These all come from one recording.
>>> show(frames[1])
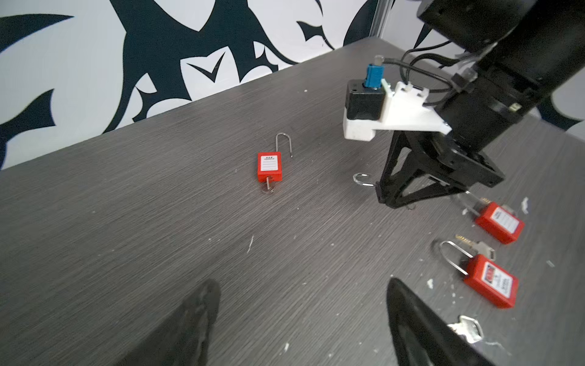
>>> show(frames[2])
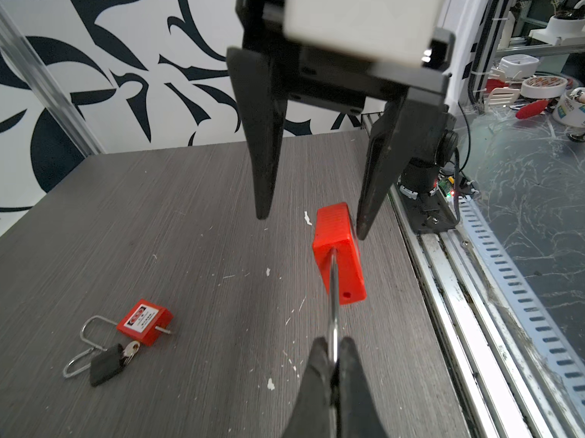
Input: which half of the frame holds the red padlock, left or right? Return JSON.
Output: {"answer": "left"}
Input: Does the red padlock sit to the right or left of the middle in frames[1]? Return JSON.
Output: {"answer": "right"}
